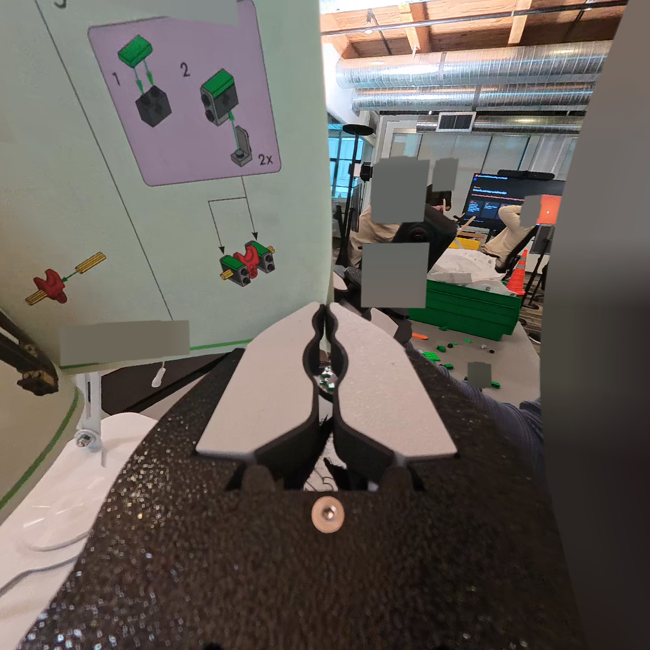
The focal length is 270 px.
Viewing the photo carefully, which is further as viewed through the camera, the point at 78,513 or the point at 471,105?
the point at 471,105

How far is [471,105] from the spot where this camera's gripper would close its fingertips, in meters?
6.12

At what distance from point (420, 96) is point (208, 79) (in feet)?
20.12

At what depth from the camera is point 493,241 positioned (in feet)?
9.65

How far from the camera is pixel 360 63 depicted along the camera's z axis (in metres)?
4.22

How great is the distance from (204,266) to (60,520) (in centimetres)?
27.6

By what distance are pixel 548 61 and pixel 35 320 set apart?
554.4cm

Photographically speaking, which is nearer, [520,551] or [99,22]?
[520,551]

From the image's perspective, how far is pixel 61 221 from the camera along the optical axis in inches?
4.55

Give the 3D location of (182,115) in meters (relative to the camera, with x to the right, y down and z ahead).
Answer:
(-0.052, -0.076, 0.099)

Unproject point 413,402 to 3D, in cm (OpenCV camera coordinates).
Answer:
(2.5, 2.2, 7.6)

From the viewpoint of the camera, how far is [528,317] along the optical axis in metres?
3.50

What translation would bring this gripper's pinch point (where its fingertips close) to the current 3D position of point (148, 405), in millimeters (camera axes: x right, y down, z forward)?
(-245, 121, 235)

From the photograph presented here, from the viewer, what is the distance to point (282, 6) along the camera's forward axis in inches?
3.16

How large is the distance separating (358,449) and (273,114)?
4.38 inches

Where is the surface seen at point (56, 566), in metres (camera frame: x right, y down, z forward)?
(-0.206, 0.185, 0.209)

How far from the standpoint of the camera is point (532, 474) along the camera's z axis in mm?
253

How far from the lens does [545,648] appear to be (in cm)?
3.6

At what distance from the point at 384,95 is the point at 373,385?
639.4cm

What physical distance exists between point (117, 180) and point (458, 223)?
527.4 cm

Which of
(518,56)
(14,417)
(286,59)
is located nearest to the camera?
(286,59)

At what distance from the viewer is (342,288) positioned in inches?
8.83

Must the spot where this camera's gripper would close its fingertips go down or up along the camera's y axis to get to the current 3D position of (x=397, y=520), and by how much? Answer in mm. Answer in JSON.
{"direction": "down", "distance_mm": 44}

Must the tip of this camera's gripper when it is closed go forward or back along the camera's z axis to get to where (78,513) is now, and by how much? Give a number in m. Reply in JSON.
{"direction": "forward", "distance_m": 0.093}

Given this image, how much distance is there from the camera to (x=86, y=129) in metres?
0.10

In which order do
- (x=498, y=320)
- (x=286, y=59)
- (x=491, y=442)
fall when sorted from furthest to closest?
(x=498, y=320)
(x=286, y=59)
(x=491, y=442)
